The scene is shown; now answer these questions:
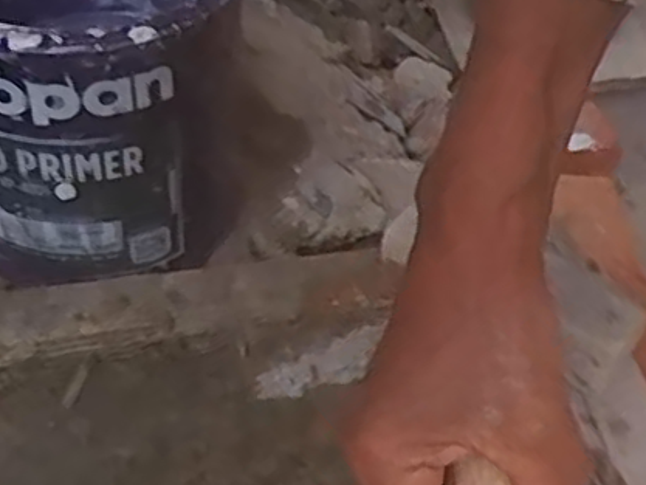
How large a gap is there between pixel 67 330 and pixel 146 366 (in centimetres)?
4.6

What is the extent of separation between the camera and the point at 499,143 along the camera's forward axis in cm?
31.1

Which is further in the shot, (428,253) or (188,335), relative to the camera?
(188,335)

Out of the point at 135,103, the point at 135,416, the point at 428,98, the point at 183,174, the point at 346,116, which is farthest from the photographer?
the point at 428,98

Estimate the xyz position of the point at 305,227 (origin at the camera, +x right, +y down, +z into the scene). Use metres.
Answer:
(-0.011, -0.010, 0.621)

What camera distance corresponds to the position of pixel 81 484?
60.5 centimetres

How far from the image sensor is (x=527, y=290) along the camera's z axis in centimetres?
30.6

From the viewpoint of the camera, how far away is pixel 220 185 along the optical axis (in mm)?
544

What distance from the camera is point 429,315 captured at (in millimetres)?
322

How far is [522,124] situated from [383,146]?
1.705 ft

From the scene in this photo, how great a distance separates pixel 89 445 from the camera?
22.55 inches

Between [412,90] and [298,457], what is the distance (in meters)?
0.436

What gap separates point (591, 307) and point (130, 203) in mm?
246

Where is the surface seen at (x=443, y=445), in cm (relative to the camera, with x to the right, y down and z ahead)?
(4.0, 6.7, 31.3)

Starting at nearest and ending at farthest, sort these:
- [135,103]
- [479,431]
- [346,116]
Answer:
[479,431]
[135,103]
[346,116]

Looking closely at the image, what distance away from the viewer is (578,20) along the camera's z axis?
11.96 inches

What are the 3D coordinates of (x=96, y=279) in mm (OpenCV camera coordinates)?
(-127, 21, 536)

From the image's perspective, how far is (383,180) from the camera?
0.678 metres

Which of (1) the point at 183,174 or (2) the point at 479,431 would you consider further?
(1) the point at 183,174

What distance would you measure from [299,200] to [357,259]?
94 millimetres

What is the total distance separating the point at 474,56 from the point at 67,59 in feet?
0.621

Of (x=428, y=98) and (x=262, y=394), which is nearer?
(x=262, y=394)

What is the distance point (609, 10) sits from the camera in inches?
12.07
